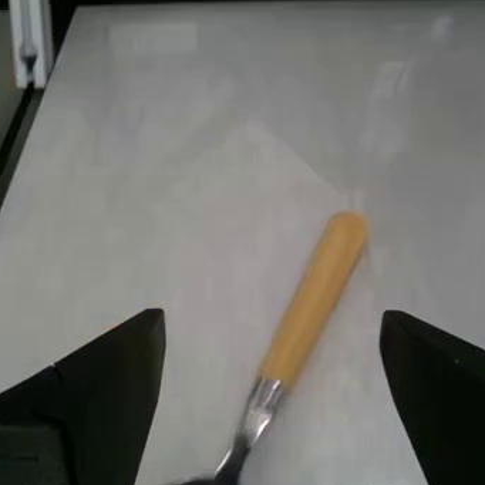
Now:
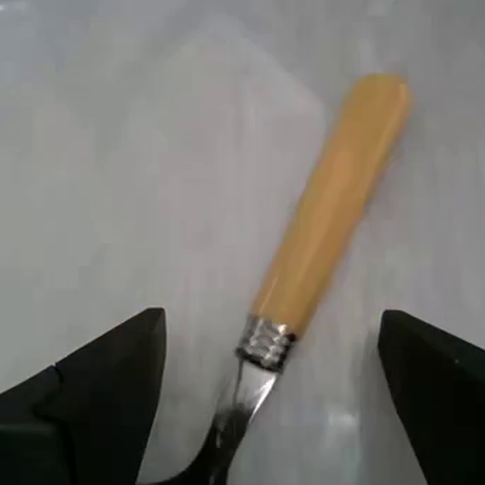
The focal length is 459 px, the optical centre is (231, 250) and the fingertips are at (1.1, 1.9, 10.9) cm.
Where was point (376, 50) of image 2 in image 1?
[360, 190]
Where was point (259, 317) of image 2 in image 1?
[262, 378]
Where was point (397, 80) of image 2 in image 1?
[362, 217]
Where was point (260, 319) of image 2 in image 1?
[263, 379]
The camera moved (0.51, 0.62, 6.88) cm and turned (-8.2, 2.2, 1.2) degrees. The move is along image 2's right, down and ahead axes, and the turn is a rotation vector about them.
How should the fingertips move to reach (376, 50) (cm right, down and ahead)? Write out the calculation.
In image 1: (360, 190)
Lens distortion: small
Corrected for the turn = (360, 190) rotated by (8.2, -2.2, -1.2) degrees = (343, 120)
Parallax in y = 120 − 50 = 70 px
Pixels from centre = 120 − 250 = -130 px
Depth = (focal length × move down − pixels from centre × move ahead) ÷ parallax = (459 × 0.62 − (-130) × 6.88) ÷ 70 = (284.58 − (-894.4)) ÷ 70 = 1178.98 ÷ 70 = 16.8 cm
Right of the camera = (x − centre x) × depth ÷ focal length = (376 − 231) × 16.8 ÷ 459 = 5.3 cm
Down from the camera = (y − centre y) × depth ÷ focal length = (50 − 250) × 16.8 ÷ 459 = -7.3 cm
Offset = (right, down, depth) − fingertips = (5.3, -7.3, 16.8) − (1.1, 1.9, 10.9) = (4.2, -9.2, 5.9) cm
Between the fingers? no
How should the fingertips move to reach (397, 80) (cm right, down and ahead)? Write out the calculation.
In image 1: (362, 217)
Lens distortion: small
Corrected for the turn = (362, 217) rotated by (8.2, -2.2, -1.2) degrees = (344, 148)
Parallax in y = 148 − 80 = 68 px
Pixels from centre = 148 − 250 = -102 px
Depth = (focal length × move down − pixels from centre × move ahead) ÷ parallax = (459 × 0.62 − (-102) × 6.88) ÷ 68 = (284.58 − (-701.76)) ÷ 68 = 986.34 ÷ 68 = 14.5 cm
Right of the camera = (x − centre x) × depth ÷ focal length = (397 − 231) × 14.5 ÷ 459 = 5.2 cm
Down from the camera = (y − centre y) × depth ÷ focal length = (80 − 250) × 14.5 ÷ 459 = -5.4 cm
Offset = (right, down, depth) − fingertips = (5.2, -5.4, 14.5) − (1.1, 1.9, 10.9) = (4.1, -7.3, 3.6) cm
Between the fingers? no
